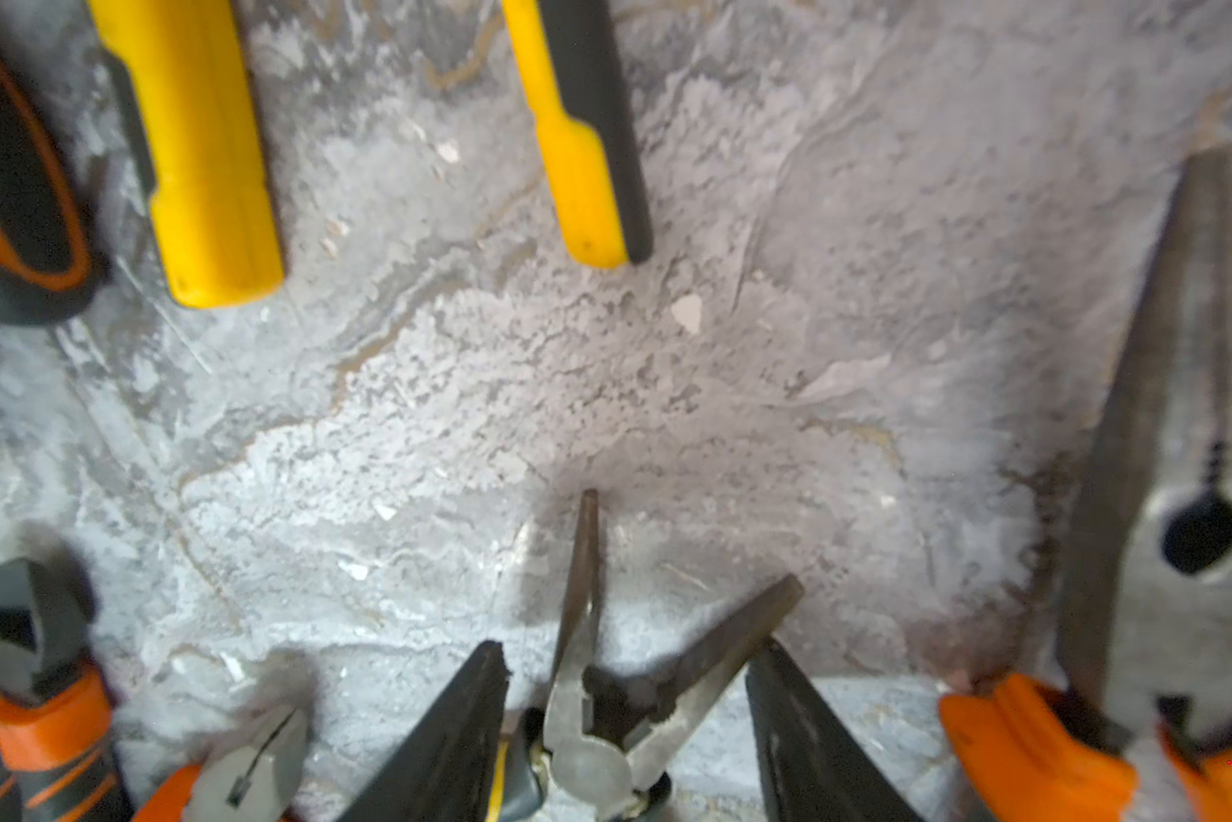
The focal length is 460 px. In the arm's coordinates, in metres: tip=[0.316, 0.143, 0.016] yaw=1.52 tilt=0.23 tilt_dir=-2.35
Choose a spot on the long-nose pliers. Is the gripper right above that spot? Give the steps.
Long-nose pliers: pixel (591, 753)
Spot straight below the gripper: (640, 643)
Offset right in the image: about -0.009 m
Offset up in the image: about -0.018 m
Image right, in the arm's axes = (cos(yaw), sin(yaw)) = (cos(1.52), sin(1.52)) = (0.051, 0.999)
Image up, in the arm's axes = (-sin(yaw), cos(yaw)) = (-0.999, 0.051)
Move = offset right * image right + offset up * image up = -0.009 * (0.051, 0.999) + (-0.018) * (-0.999, 0.051) = (0.018, -0.010) m
Goal = tip + move = (0.316, 0.143) + (0.018, -0.010) = (0.334, 0.133) m
Distance to move = sqrt(0.018^2 + (-0.010)^2) = 0.021 m
Lined up (within 0.02 m)? 0.021 >= 0.02, so no
